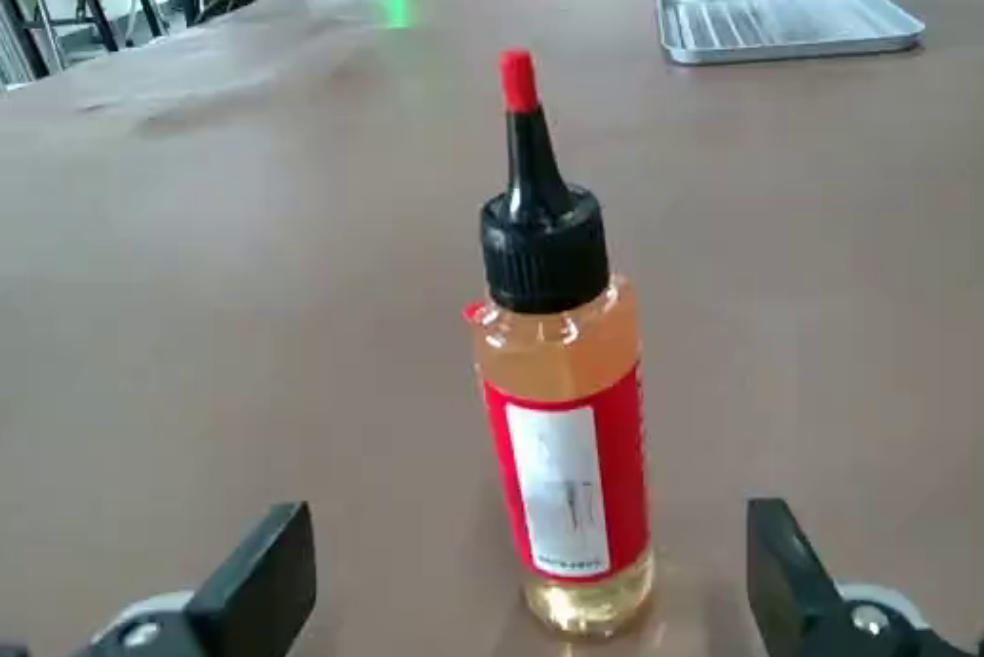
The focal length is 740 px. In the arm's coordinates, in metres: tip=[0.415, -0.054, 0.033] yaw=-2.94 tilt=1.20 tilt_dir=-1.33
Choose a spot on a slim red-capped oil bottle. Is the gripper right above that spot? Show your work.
Slim red-capped oil bottle: at (556, 322)
Where the gripper would land: (536, 503)
Offset right in the picture ≈ 0.009 m
Offset up in the picture ≈ -0.004 m
Picture right, in the arm's axes = (cos(yaw), sin(yaw)) = (cos(-2.94), sin(-2.94)) = (-0.980, -0.200)
Picture up, in the arm's axes = (-sin(yaw), cos(yaw)) = (0.200, -0.980)
Move = offset right * picture right + offset up * picture up = 0.009 * (-0.980, -0.200) + (-0.004) * (0.200, -0.980) = (-0.010, 0.002) m
Goal = tip + move = (0.415, -0.054) + (-0.010, 0.002) = (0.405, -0.052) m
Length of the move = sqrt((-0.010)^2 + 0.002^2) = 0.010 m
Lined up (within 0.02 m)? 0.010 < 0.02, so yes
